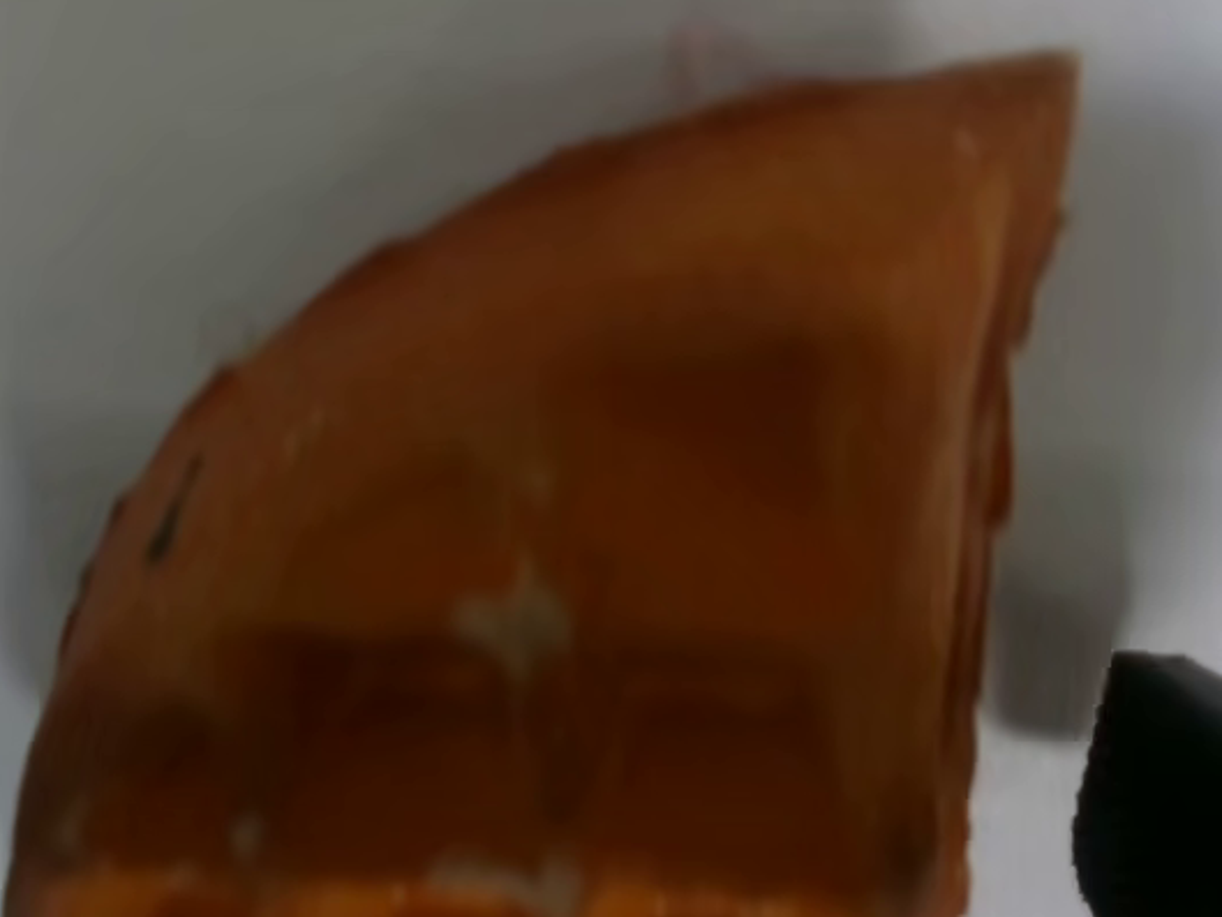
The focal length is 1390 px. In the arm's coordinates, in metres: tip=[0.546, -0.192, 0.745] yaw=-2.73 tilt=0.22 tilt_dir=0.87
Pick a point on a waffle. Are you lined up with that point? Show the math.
Waffle: pixel (601, 640)
Spot straight below the gripper: (530, 774)
Error right in the image: about 0.007 m
Error up in the image: about 0.025 m
Image right, in the arm's axes = (cos(yaw), sin(yaw)) = (cos(-2.73), sin(-2.73)) = (-0.916, -0.400)
Image up, in the arm's axes = (-sin(yaw), cos(yaw)) = (0.400, -0.916)
Move = error right * image right + error up * image up = 0.007 * (-0.916, -0.400) + 0.025 * (0.400, -0.916) = (0.004, -0.026) m
Goal = tip + move = (0.546, -0.192) + (0.004, -0.026) = (0.550, -0.218) m
Length of the move = sqrt(0.004^2 + (-0.026)^2) = 0.026 m
Lined up (within 0.02 m)? 0.026 >= 0.02, so no
